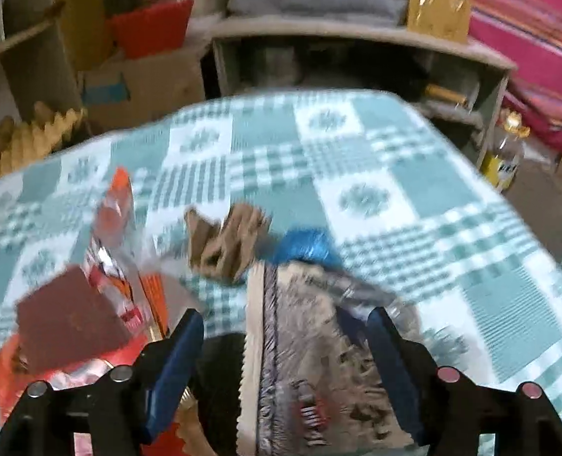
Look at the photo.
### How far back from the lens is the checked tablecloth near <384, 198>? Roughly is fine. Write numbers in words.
twenty-eight centimetres

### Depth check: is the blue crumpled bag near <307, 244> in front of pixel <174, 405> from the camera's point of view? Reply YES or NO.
NO

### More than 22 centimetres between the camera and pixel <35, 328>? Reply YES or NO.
NO

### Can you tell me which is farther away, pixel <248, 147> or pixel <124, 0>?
pixel <124, 0>

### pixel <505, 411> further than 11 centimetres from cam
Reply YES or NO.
NO

